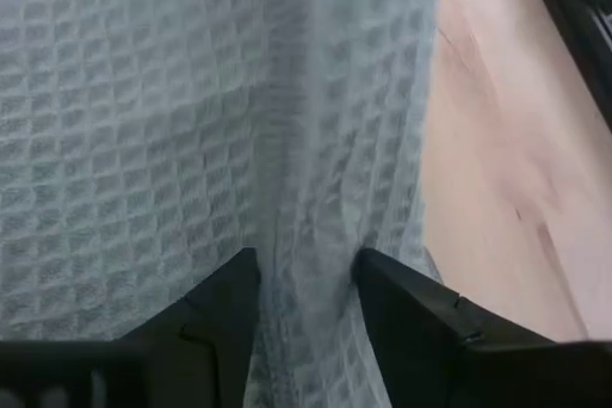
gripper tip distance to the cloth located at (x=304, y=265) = 0.8 cm
